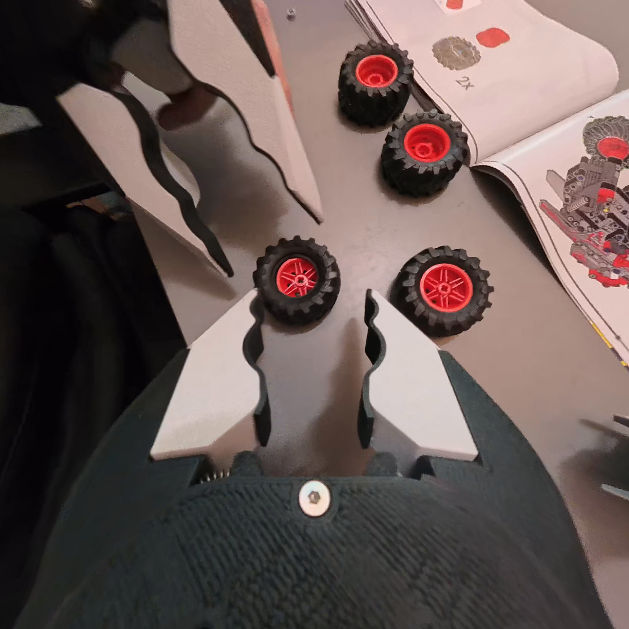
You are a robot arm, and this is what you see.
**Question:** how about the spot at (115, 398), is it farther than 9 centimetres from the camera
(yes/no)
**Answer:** Yes

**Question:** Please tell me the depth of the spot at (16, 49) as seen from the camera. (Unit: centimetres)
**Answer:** 10.2

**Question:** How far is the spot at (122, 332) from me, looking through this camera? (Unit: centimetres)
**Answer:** 22.3

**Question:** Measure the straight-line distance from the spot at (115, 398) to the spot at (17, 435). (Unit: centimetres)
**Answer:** 5.1

